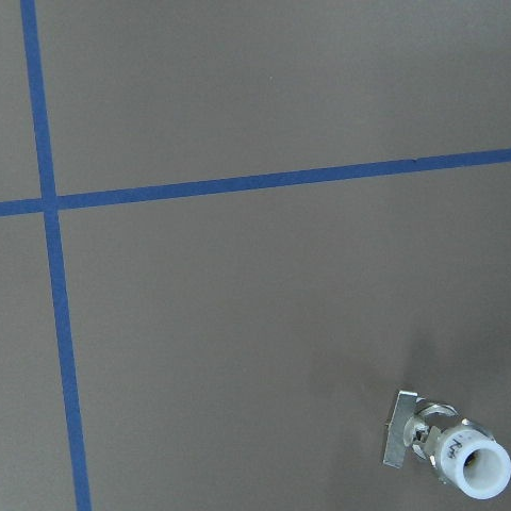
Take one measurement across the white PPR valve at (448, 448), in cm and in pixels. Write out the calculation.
True size ≈ 3.7 cm
Opposite edges: (438, 476), (460, 418)
Apparent size = √((460 - 438)² + (476 - 418)²) = 62 px
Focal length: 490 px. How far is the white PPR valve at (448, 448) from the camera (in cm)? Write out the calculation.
Depth = focal length × true size / apparent size = 490 × 3.7 / 62 = 29.2 cm
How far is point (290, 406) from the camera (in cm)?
36.6
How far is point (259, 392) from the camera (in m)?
0.365
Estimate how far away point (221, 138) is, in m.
0.366
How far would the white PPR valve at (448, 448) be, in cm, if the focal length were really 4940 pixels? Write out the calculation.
Depth = focal length × true size / apparent size = 4940 × 3.7 / 62 = 294.8 cm
